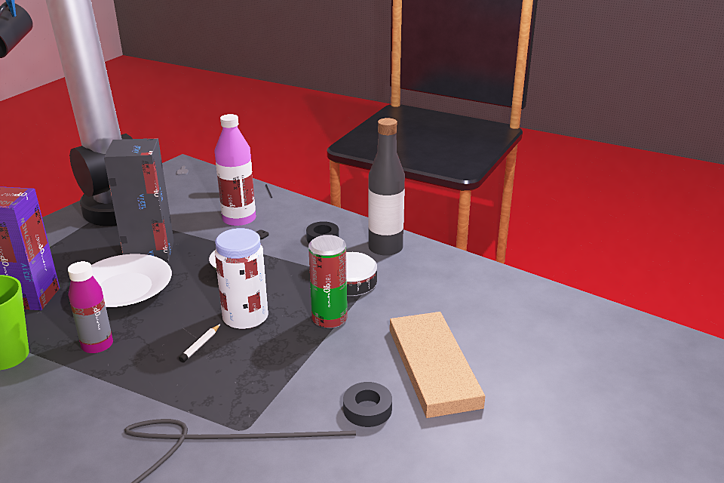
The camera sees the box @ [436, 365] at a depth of 1008 millimeters.
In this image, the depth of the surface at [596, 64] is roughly 3087 millimeters.
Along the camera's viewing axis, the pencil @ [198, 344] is 1071 millimeters out.
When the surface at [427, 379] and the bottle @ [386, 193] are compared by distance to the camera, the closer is the surface at [427, 379].
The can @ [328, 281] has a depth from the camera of 1067 millimeters.
